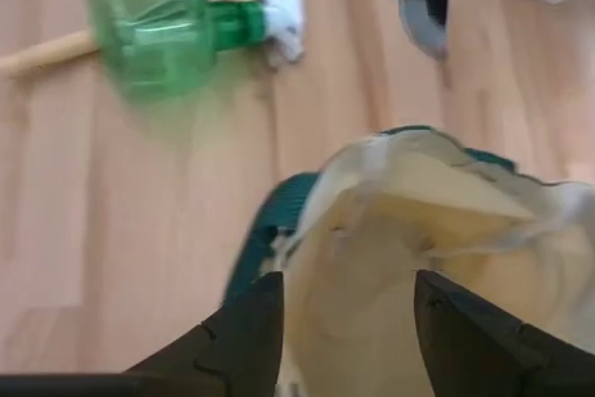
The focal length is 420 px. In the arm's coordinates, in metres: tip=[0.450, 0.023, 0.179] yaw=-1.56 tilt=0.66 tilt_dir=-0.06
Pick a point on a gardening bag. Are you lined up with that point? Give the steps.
Gardening bag: pixel (351, 240)
Going straight down, the gripper lands at: (314, 323)
Error right in the image ≈ 0.026 m
Error up in the image ≈ 0.057 m
Image right, in the arm's axes = (cos(yaw), sin(yaw)) = (cos(-1.56), sin(-1.56)) = (0.011, -1.000)
Image up, in the arm's axes = (-sin(yaw), cos(yaw)) = (1.000, 0.011)
Move = error right × image right + error up × image up = 0.026 × (0.011, -1.000) + 0.057 × (1.000, 0.011) = (0.057, -0.025) m
Target = tip + move = (0.450, 0.023) + (0.057, -0.025) = (0.507, -0.002) m
Length of the move = √(0.057² + (-0.025)²) = 0.062 m
Lined up (within 0.02 m)? 0.062 ≥ 0.02, so no
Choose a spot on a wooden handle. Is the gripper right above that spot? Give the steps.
Wooden handle: pixel (52, 53)
Going straight down, the gripper lands at: (314, 323)
Error right in the image ≈ -0.197 m
Error up in the image ≈ 0.191 m
Image right, in the arm's axes = (cos(yaw), sin(yaw)) = (cos(-1.56), sin(-1.56)) = (0.011, -1.000)
Image up, in the arm's axes = (-sin(yaw), cos(yaw)) = (1.000, 0.011)
Move = error right × image right + error up × image up = -0.197 × (0.011, -1.000) + 0.191 × (1.000, 0.011) = (0.189, 0.199) m
Target = tip + move = (0.450, 0.023) + (0.189, 0.199) = (0.639, 0.222) m
Length of the move = √(0.189² + 0.199²) = 0.274 m
Lined up (within 0.02 m)? 0.274 ≥ 0.02, so no
